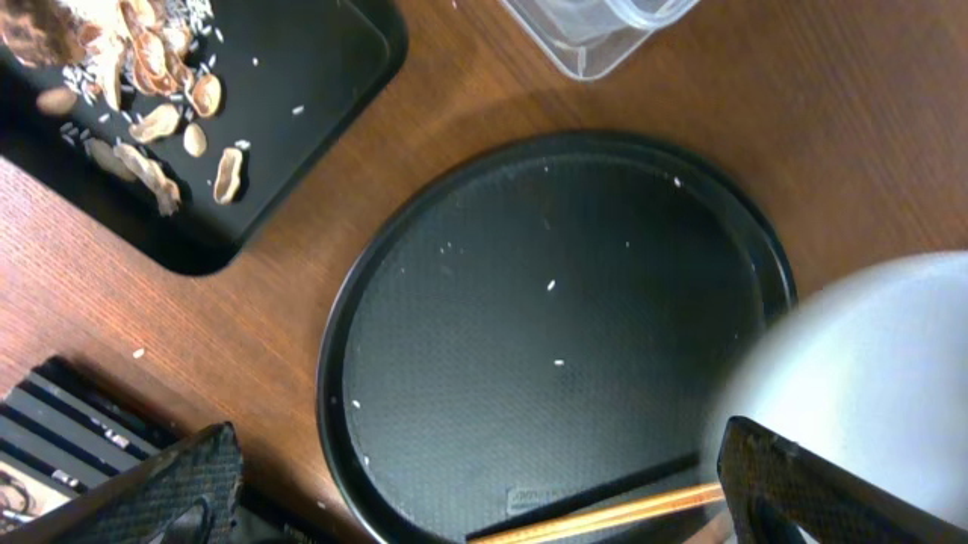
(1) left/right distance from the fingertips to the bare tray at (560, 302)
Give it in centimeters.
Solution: It's 5.4 centimeters right.
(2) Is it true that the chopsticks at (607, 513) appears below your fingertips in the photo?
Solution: Yes.
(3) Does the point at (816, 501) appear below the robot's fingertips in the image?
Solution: Yes.
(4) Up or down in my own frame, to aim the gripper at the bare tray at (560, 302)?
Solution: Shift down.
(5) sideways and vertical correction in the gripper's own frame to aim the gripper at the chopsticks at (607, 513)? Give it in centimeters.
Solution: Go 10.1 centimeters right and 28.6 centimeters down.
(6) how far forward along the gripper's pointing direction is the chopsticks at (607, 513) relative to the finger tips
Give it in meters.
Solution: About 0.207 meters.
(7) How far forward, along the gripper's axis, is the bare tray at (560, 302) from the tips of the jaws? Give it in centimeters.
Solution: 24.0 centimeters along the approach axis.
